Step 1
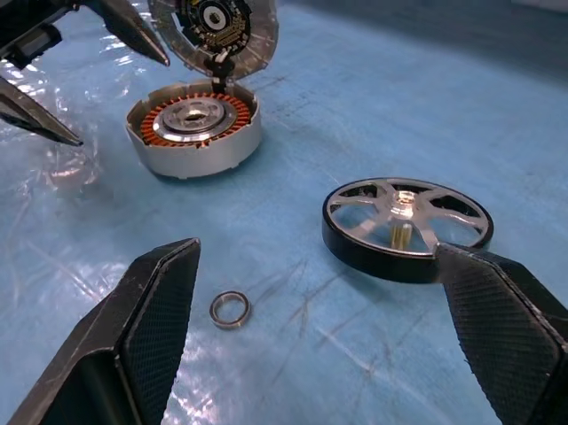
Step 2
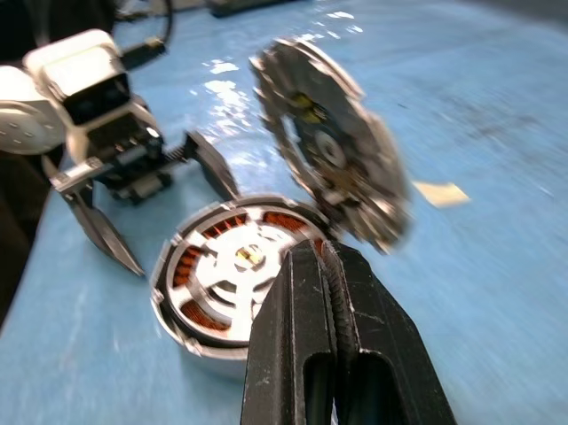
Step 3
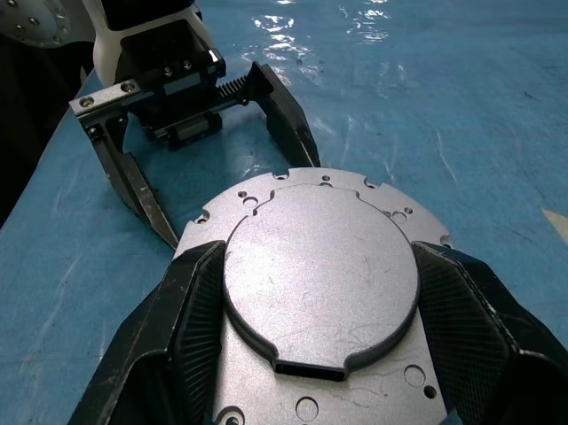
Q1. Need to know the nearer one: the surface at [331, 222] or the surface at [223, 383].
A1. the surface at [223, 383]

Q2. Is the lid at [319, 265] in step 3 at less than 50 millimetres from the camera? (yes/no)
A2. no

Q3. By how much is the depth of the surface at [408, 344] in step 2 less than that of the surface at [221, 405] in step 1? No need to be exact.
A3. 86 millimetres

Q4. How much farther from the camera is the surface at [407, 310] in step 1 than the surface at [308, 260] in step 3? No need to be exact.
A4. 76 millimetres

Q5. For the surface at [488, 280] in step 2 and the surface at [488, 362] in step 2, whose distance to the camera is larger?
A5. the surface at [488, 280] in step 2

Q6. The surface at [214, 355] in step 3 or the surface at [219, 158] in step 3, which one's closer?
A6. the surface at [214, 355] in step 3

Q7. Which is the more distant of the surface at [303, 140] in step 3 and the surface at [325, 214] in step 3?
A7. the surface at [303, 140] in step 3

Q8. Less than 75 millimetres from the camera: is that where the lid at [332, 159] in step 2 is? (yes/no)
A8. no

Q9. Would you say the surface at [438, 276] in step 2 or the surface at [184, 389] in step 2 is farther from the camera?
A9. the surface at [438, 276] in step 2

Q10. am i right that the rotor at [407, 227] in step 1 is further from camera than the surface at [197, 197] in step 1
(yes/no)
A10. no

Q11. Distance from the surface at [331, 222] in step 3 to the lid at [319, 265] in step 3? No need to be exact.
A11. around 16 millimetres

